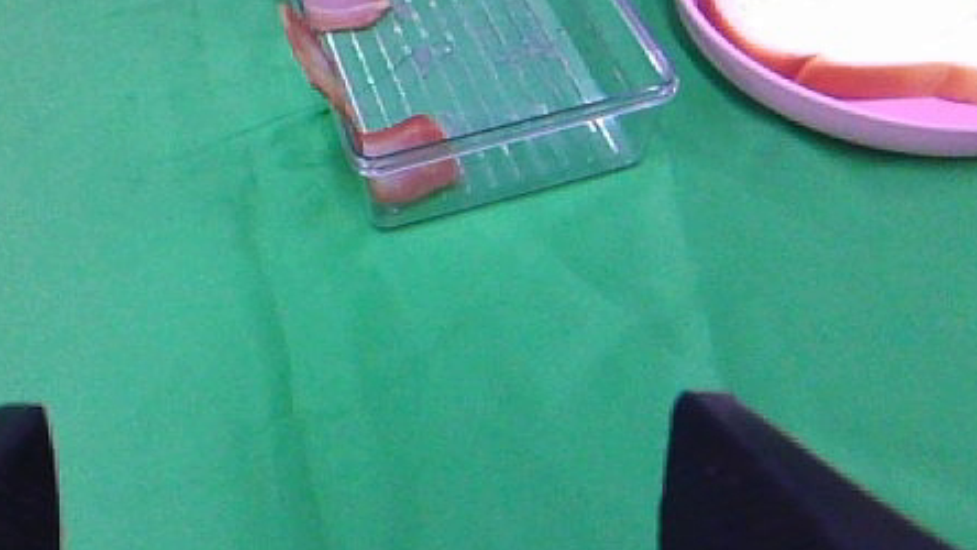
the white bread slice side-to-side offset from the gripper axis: 0.224m to the right.
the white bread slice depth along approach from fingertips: 0.371m.
